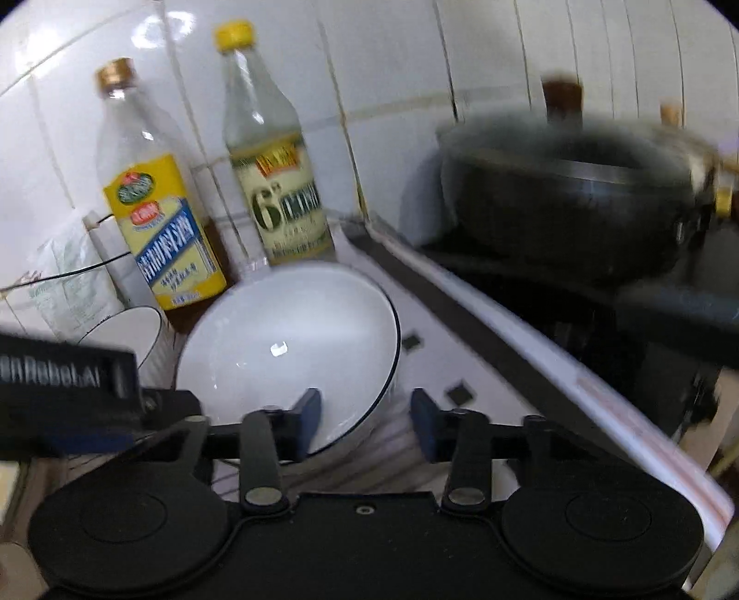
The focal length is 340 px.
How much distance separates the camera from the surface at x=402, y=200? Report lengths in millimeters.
Roughly 420 millimeters from the viewpoint.

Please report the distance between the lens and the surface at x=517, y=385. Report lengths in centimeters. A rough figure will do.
Approximately 19 centimeters.

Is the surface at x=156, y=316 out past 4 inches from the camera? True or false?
True

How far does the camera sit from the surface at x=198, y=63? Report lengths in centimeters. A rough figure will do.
24 centimeters from the camera.

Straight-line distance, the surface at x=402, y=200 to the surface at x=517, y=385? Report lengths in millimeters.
Approximately 301 millimeters.

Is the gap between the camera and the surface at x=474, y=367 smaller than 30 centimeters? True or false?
True

